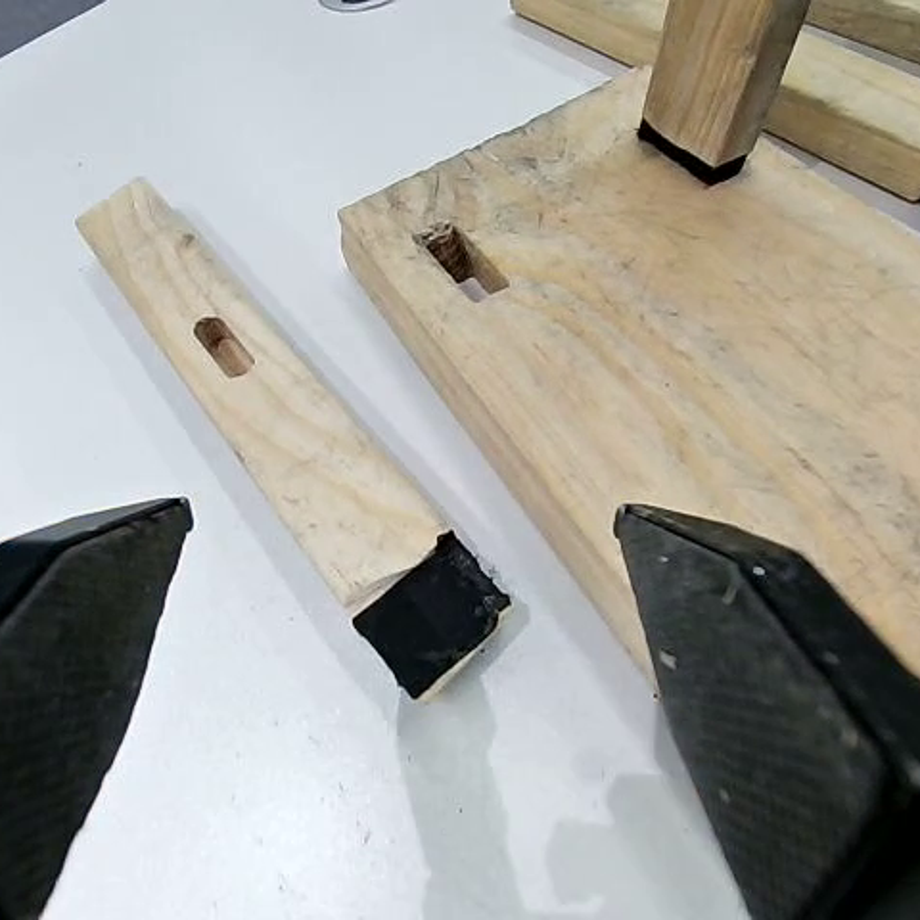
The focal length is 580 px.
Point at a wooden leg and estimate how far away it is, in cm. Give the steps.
Location: (725, 52)
Edges: (658, 55), (773, 97)
Span in the image = √((773 − 658)² + (97 − 55)²) = 122 px
True span ≈ 4.0 cm
Depth = focal length × true span ÷ span in the image = 580 × 4.0 ÷ 122 = 19.0 cm
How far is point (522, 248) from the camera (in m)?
0.203
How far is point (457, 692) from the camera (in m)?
0.164
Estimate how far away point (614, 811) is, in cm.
14.6
